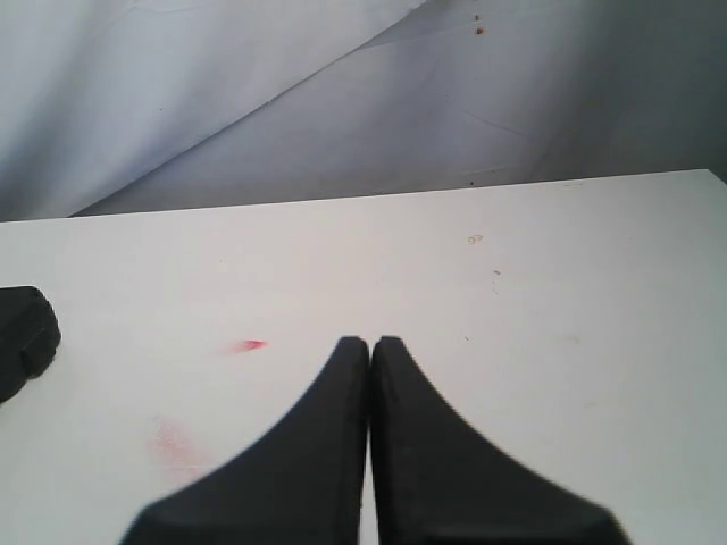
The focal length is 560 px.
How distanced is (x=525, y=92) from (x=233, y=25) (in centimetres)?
46.8

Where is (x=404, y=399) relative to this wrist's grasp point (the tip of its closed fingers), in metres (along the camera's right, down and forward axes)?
(0.005, -0.010, -0.032)

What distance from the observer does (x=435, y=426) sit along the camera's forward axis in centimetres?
8.0

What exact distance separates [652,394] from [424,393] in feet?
1.121

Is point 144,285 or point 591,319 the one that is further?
point 144,285

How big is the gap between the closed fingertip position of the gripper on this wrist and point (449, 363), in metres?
0.308

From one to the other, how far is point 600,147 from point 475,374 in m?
0.669

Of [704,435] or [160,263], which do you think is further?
[160,263]

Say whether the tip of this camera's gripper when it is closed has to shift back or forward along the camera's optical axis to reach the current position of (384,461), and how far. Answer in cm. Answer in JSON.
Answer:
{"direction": "back", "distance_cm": 3.8}

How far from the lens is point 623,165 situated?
3.120ft

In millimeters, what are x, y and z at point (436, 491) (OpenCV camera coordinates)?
(8, 26, 61)

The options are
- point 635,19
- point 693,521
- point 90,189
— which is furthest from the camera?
point 90,189

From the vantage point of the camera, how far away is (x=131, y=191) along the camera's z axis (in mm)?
1021

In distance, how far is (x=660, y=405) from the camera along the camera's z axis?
36.3cm

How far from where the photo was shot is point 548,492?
61 millimetres

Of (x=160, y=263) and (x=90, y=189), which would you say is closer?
(x=160, y=263)

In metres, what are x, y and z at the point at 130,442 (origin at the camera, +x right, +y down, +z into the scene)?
(-0.159, 0.131, 0.387)

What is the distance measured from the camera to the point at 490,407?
37.7cm

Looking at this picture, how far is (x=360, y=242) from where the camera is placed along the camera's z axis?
599 millimetres

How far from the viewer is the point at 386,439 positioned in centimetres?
8.2

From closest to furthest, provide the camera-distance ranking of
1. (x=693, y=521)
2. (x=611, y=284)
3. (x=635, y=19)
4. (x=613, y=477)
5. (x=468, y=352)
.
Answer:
1. (x=693, y=521)
2. (x=613, y=477)
3. (x=468, y=352)
4. (x=611, y=284)
5. (x=635, y=19)

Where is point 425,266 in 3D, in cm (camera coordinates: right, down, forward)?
(6.1, 1.6, 54.1)

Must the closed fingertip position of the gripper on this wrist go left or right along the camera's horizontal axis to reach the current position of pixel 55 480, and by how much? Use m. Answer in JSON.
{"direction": "left", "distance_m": 0.199}

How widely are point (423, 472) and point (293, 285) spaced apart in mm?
477

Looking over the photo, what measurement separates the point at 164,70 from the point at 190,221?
1.151ft

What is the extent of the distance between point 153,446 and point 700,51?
908mm

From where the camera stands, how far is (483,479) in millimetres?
65
